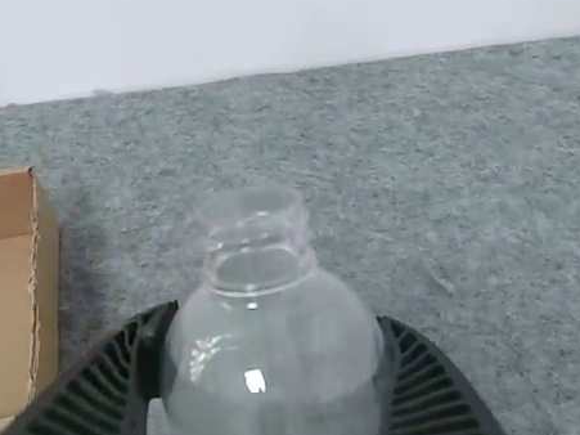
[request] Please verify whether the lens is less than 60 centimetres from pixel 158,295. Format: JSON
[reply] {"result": true}
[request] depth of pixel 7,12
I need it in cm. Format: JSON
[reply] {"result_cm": 40.6}
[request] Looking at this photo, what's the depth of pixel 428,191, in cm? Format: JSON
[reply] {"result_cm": 39.6}
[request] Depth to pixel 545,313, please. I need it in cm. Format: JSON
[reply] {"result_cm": 33.3}
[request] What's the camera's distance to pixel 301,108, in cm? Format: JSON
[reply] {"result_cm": 45.2}
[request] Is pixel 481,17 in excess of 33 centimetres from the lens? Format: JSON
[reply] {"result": true}
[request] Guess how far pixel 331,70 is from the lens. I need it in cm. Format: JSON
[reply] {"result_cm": 48.6}
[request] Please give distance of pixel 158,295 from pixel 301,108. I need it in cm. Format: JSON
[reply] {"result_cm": 19.5}
